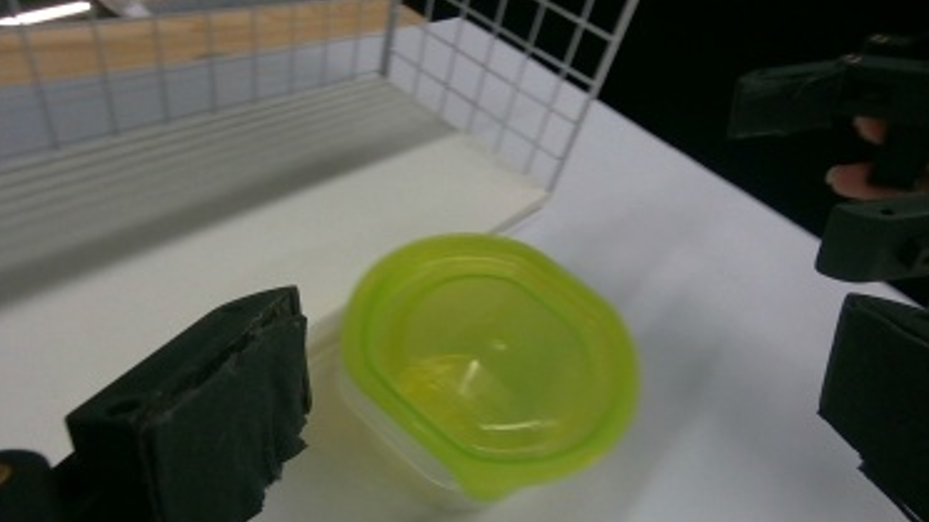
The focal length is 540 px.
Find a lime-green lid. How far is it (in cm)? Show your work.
Location: (490, 355)
Edges: (389, 255), (596, 457)
Size in pixels = √((596 - 389)² + (457 - 255)²) = 289 px
Real size ≈ 10.1 cm
Distance from the camera = focal length × real size / size in pixels = 540 × 10.1 / 289 = 18.9 cm
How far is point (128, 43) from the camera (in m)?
0.363
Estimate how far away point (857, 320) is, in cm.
8.1
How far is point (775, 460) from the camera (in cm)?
27.7
